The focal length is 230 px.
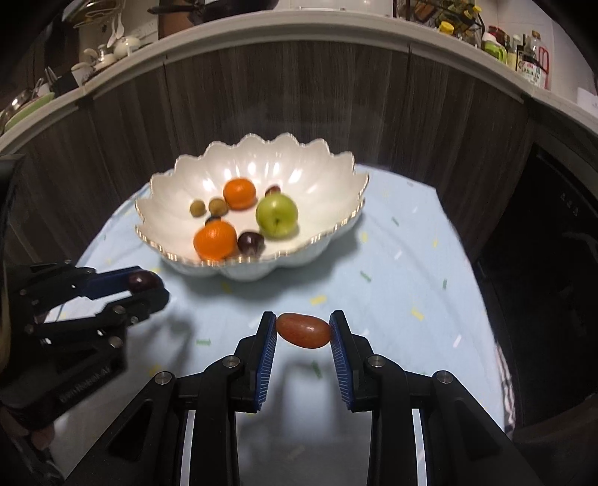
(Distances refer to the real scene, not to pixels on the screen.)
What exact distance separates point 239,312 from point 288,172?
0.233m

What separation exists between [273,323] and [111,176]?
0.933 meters

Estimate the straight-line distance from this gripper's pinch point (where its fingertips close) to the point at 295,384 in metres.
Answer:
0.072

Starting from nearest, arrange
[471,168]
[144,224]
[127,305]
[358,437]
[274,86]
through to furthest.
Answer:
[127,305]
[358,437]
[144,224]
[274,86]
[471,168]

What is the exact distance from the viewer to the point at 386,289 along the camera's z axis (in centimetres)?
22.3

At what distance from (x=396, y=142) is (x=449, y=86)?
0.213m

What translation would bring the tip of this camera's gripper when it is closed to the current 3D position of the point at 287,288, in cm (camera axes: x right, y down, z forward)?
(-1.6, -0.6, 9.8)

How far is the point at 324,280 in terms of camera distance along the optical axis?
9.20 inches

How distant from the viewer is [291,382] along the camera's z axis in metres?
0.164

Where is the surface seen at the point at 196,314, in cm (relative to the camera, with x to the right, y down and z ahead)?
(-10.3, 5.5, 20.3)

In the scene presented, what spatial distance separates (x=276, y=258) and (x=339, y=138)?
44.2 cm

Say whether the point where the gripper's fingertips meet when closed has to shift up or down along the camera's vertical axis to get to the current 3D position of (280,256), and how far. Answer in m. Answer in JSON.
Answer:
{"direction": "up", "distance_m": 0.037}

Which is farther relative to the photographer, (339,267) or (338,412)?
(339,267)

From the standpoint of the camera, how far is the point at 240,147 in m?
0.345

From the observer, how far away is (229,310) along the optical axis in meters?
0.209

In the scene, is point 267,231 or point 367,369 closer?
point 367,369

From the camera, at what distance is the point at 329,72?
1.243ft

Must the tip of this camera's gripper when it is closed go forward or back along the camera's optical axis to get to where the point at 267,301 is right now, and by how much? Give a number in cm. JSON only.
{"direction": "forward", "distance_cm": 8.7}

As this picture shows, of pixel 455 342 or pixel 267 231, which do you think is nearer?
pixel 455 342

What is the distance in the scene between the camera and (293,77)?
39.6cm

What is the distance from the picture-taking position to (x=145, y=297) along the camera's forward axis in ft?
0.411

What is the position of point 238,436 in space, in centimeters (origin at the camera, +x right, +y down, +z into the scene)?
(-4.8, 13.4, 13.0)

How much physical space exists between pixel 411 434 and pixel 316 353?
146 mm

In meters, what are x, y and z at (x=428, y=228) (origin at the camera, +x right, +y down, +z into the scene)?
(0.174, -0.041, 0.284)

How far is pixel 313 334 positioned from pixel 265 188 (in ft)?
0.912

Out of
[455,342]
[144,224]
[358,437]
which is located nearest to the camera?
[358,437]

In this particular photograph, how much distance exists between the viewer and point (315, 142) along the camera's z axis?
1.074ft
